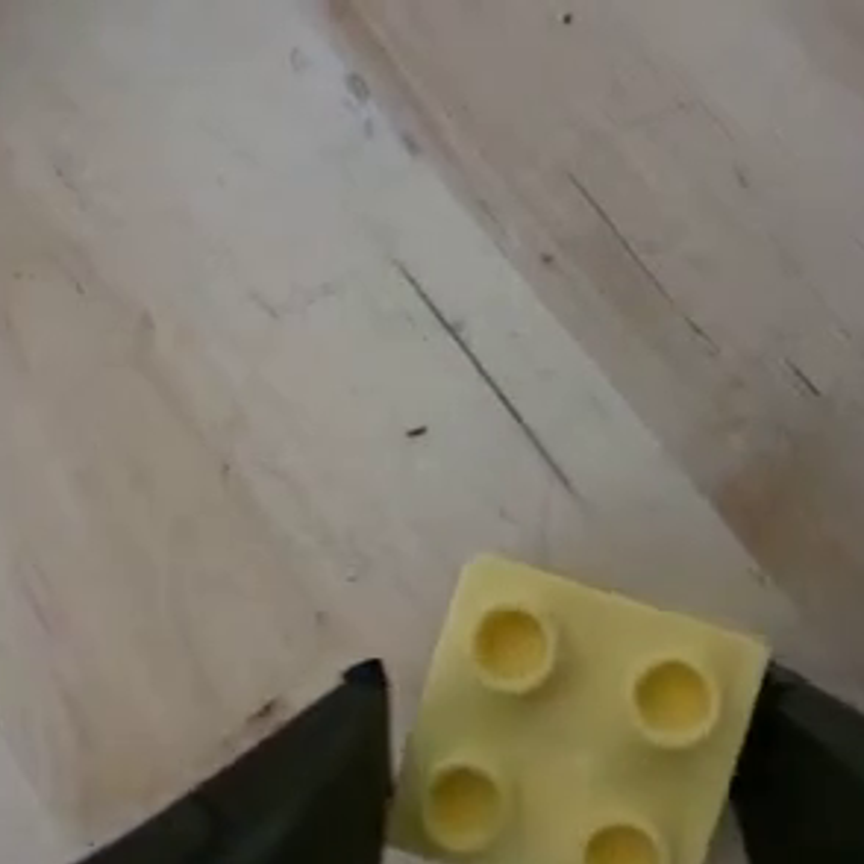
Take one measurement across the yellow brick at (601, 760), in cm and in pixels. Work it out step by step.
True span ≈ 2.9 cm
Edge pixels: (420, 703), (726, 800)
Span in pixels = sqrt((726 - 420)^2 + (800 - 703)^2) = 321 px
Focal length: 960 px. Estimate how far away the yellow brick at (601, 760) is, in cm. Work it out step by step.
Distance from the camera = focal length * true span / span in pixels = 960 * 2.9 / 321 = 8.7 cm
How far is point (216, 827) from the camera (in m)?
0.068
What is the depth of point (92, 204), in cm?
12.6
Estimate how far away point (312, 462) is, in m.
0.118
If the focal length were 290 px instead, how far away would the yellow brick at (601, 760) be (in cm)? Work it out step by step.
Distance from the camera = focal length * true span / span in pixels = 290 * 2.9 / 321 = 2.6 cm
